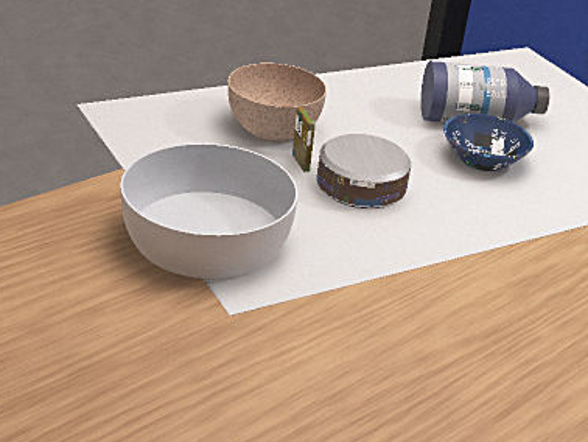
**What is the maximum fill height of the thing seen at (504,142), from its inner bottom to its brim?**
1.0 inches

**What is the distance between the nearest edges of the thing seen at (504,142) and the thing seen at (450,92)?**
0.3 inches

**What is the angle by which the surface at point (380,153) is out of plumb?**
90 degrees

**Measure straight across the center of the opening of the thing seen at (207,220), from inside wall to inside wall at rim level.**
5.4 inches

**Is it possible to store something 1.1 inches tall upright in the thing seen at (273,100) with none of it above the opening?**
yes

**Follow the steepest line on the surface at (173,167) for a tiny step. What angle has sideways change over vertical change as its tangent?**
6 degrees

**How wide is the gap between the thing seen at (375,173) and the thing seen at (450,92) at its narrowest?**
4.1 inches

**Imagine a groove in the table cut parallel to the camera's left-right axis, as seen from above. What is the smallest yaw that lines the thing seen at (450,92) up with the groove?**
2 degrees

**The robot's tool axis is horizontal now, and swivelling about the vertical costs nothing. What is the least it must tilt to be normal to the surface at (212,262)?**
12 degrees

